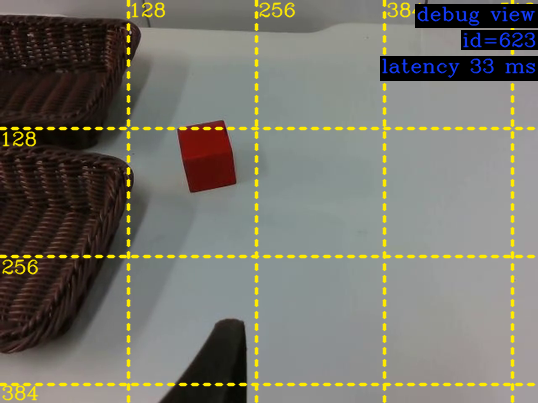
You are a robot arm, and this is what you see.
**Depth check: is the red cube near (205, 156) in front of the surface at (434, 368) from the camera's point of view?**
no

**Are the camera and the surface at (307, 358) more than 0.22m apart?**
yes

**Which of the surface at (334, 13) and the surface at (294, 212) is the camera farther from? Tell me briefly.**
Looks like the surface at (334, 13).

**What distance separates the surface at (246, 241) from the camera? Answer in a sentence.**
The depth is 0.484m.

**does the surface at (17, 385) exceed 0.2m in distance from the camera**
yes

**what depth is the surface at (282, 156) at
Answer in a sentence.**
Its depth is about 0.556m.

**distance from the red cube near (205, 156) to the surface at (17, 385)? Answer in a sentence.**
I get 0.251m.

